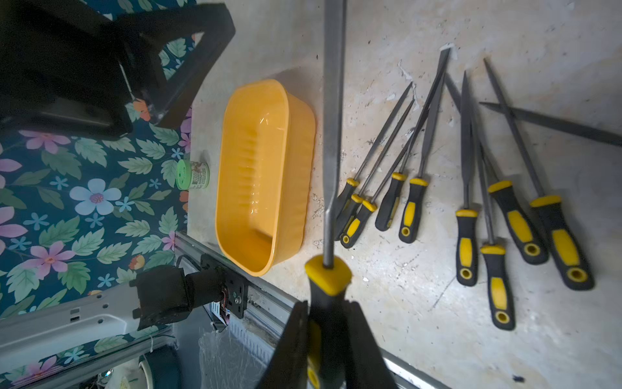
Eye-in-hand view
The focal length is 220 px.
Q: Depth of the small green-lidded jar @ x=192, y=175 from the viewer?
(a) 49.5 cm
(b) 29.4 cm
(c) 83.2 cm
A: a
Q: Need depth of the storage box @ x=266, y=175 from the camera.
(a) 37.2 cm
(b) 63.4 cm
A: a
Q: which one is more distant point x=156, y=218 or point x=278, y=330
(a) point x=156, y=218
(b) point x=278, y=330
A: a
